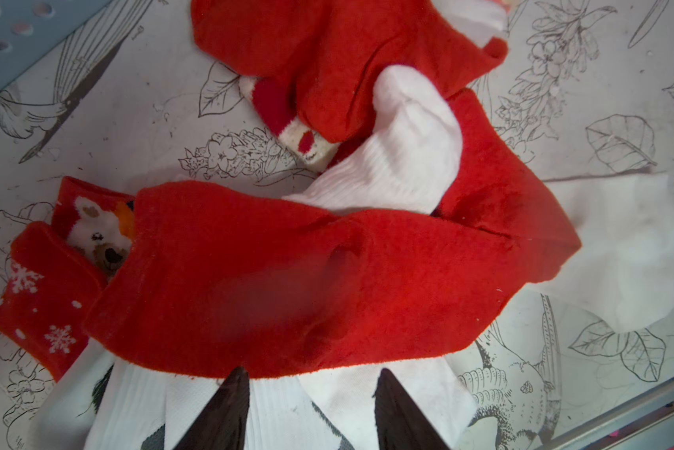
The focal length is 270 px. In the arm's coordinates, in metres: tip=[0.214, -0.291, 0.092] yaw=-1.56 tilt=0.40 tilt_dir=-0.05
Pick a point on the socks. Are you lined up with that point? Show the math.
Socks: at (316, 267)
Going straight down, the gripper lands at: (311, 345)
Offset right in the picture ≈ 0.002 m
Offset up in the picture ≈ 0.033 m
Picture right, in the arm's axes = (cos(yaw), sin(yaw)) = (cos(-1.56), sin(-1.56)) = (0.011, -1.000)
Picture up, in the arm's axes = (-sin(yaw), cos(yaw)) = (1.000, 0.011)
Move = offset right × picture right + offset up × picture up = 0.002 × (0.011, -1.000) + 0.033 × (1.000, 0.011) = (0.033, -0.002) m
Target = tip + move = (0.214, -0.291) + (0.033, -0.002) = (0.247, -0.293) m
Distance to move = √(0.033² + (-0.002)²) = 0.033 m
Lined up (within 0.02 m)? 0.033 ≥ 0.02, so no
